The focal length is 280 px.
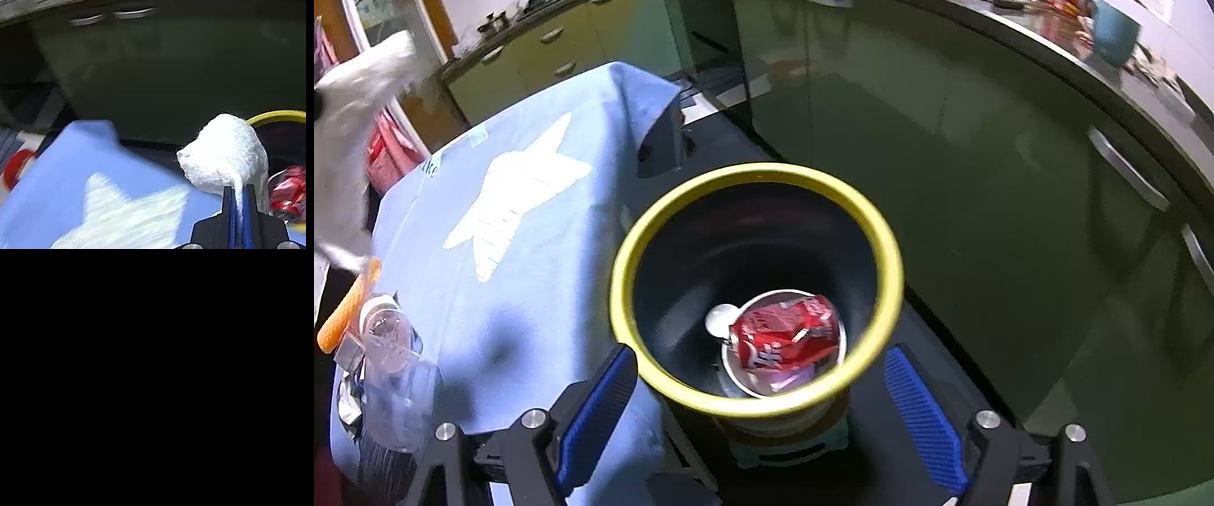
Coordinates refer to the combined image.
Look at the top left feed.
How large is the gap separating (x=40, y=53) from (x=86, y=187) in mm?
897

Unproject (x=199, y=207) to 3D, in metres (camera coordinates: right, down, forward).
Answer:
(0.058, 0.109, 0.355)

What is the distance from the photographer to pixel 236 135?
0.453ft

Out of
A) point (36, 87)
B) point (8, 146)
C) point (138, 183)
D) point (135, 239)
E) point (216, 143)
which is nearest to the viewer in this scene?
point (216, 143)

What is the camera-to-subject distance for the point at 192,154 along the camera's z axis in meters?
0.14

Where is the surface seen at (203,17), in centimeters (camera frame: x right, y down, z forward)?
(13.1, -30.4, 74.5)

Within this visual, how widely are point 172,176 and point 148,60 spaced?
615 millimetres

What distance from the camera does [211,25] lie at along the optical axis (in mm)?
755

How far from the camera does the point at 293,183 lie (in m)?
0.50

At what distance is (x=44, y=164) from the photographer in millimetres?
459

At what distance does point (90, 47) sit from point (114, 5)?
224mm

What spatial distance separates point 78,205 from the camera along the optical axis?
1.313ft

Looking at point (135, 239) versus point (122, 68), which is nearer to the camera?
point (135, 239)

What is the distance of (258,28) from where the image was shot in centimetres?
70.6

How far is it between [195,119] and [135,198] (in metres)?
0.74

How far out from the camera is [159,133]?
125.3 centimetres

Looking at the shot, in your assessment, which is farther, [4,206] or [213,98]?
[213,98]
